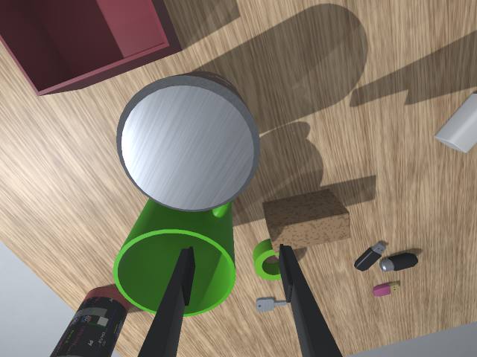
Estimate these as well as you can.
Q: If the end effector wanted to touch the key, how should it shift along each of its own axes? Answer in a sentence.
A: For the jaws to reach the key, they need to travel 45 millimetres right, 223 millimetres down and 128 millimetres forward.
Q: If the end effector wanted to touch the bin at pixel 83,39, how should it shift along each of its own axes? Answer in a sentence.
A: For the jaws to reach the bin, they need to travel 117 millimetres left, 95 millimetres up and 136 millimetres forward.
Q: If the end effector wanted to touch the plug at pixel 399,262, how should it shift along each of its own axes? Answer in a sentence.
A: For the jaws to reach the plug at pixel 399,262, they need to travel 204 millimetres right, 145 millimetres down and 126 millimetres forward.
Q: If the end effector wanted to touch the roll of tape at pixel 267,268, how should it shift along each of its own axes? Answer in a sentence.
A: For the jaws to reach the roll of tape, they need to travel 39 millimetres right, 150 millimetres down and 125 millimetres forward.
Q: If the end effector wanted to touch the plug at pixel 370,257, how should it shift along each of its own axes? Answer in a sentence.
A: For the jaws to reach the plug at pixel 370,257, they need to travel 169 millimetres right, 142 millimetres down and 131 millimetres forward.
Q: If the end effector wanted to touch the can, how should it shift along each of its own axes? Answer in a sentence.
A: For the jaws to reach the can, they need to travel 23 millimetres left, 47 millimetres up and 30 millimetres forward.
